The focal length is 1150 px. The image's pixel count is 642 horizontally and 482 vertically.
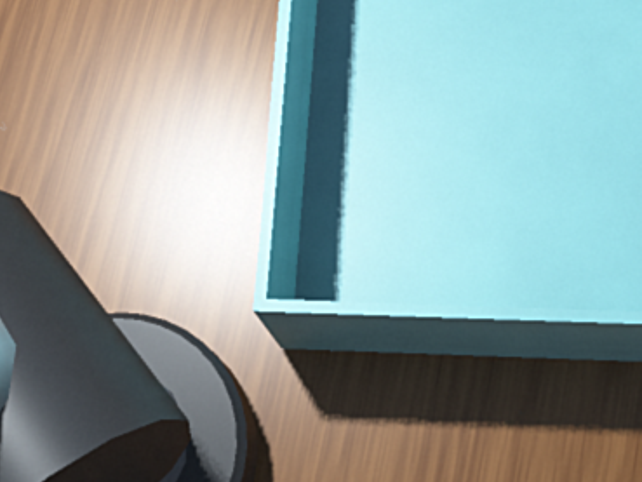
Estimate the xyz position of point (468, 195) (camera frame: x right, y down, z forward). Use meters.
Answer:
(0.074, -0.023, 0.573)

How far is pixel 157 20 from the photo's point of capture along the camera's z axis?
2.069 ft

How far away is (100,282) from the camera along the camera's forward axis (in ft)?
1.931

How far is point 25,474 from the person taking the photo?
340 millimetres

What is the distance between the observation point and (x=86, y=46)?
63.1 cm

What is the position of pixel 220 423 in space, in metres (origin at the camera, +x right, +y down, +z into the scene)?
(-0.046, 0.083, 0.523)

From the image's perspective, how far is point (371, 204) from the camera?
578mm

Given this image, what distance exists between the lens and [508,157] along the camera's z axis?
576 millimetres

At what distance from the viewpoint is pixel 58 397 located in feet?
1.159

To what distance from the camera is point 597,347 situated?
20.35 inches

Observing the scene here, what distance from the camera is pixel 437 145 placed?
1.913 ft
